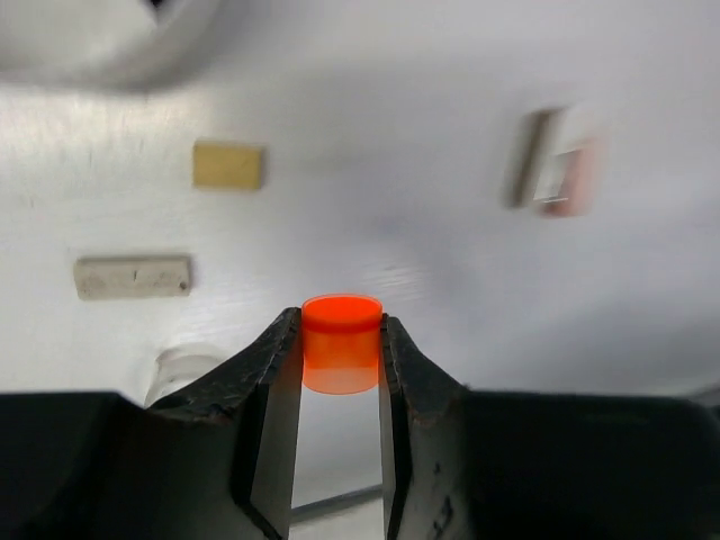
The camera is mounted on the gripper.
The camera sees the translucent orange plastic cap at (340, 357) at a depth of 13.5 cm.
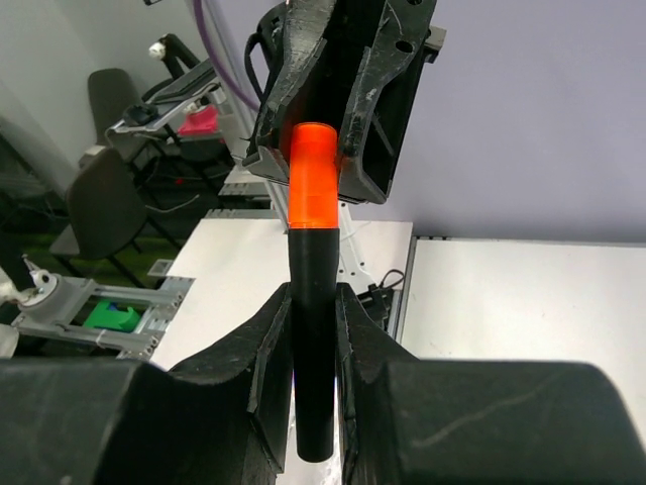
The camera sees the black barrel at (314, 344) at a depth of 12.4 cm.
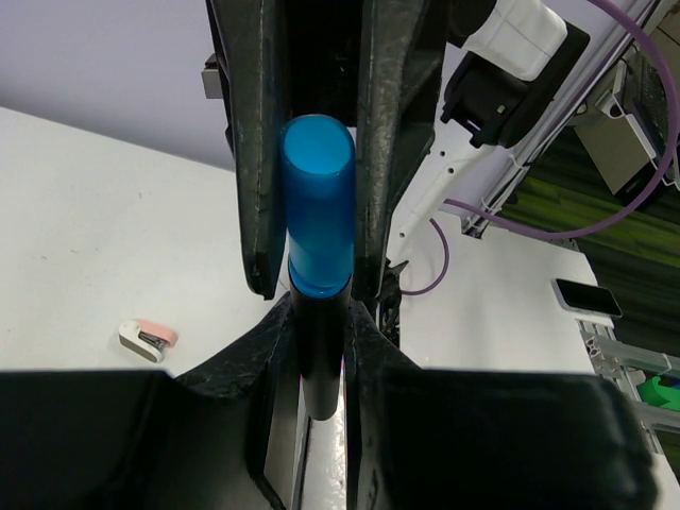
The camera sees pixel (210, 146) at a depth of 81.9 cm.
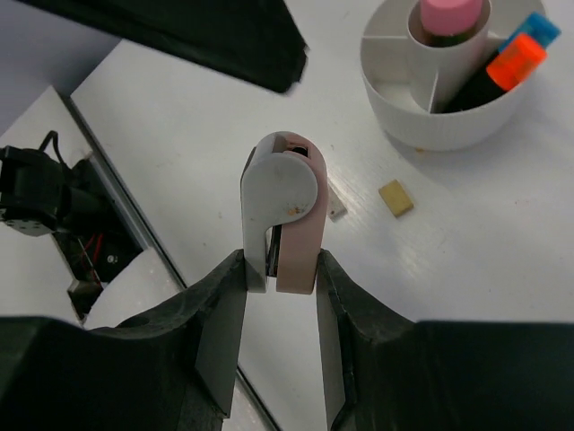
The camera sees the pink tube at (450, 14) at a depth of 24.5 cm.
